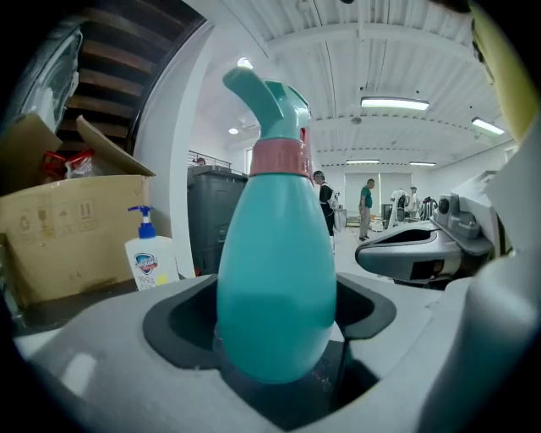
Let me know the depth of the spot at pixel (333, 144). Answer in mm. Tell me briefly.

Looks like 3410 millimeters.

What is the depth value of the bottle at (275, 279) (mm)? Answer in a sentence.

I'd say 63 millimeters.

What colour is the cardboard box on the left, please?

The cardboard box is light brown.

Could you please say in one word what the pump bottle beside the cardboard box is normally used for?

Handwashing

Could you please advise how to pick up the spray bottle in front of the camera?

Grip it gently but firmly around the body, keep it upright, and avoid squeezing the trigger.

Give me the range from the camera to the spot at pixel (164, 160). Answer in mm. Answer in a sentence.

The spot at pixel (164, 160) sits about 525 millimeters away.

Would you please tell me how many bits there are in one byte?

Eight bits

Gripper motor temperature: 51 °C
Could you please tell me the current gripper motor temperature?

51 °C

